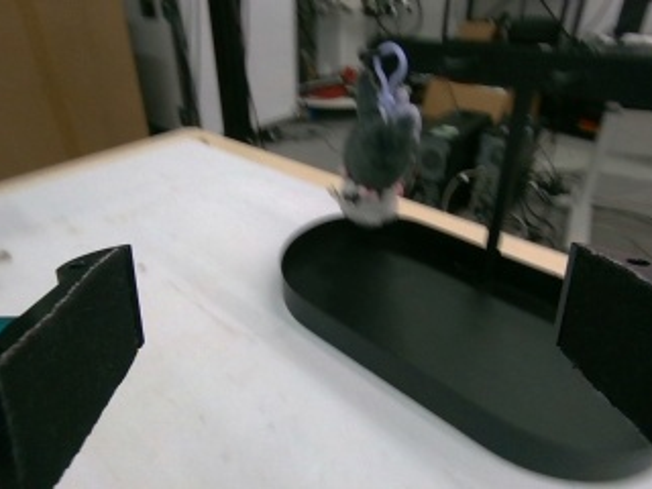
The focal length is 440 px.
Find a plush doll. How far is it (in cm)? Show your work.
Pixel: (382, 147)
Edge pixels: (363, 225), (402, 52)
Size in pixels = √((402 - 363)² + (225 - 52)²) = 177 px
Actual size ≈ 14.8 cm
Depth = focal length × actual size / size in pixels = 440 × 14.8 / 177 = 36.8 cm
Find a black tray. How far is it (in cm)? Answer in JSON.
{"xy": [453, 337], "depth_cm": 33.1}
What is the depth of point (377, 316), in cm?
35.2
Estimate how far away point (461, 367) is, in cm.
30.6
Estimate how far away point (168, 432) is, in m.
0.27
